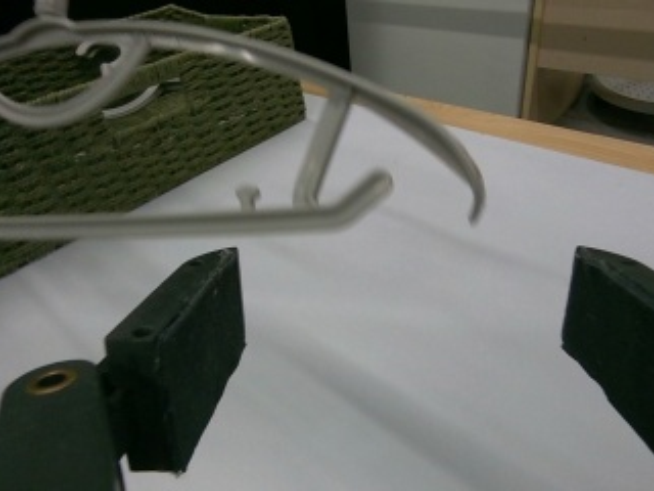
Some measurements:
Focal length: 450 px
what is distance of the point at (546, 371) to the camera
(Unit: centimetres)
24.5 centimetres.
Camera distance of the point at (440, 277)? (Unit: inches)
Close to 12.5 inches.
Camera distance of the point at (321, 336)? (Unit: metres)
I'd estimate 0.295 metres.
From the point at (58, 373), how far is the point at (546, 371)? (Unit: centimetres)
I get 24.9 centimetres.
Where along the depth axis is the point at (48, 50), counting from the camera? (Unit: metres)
0.583 metres.
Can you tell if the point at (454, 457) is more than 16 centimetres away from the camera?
Yes
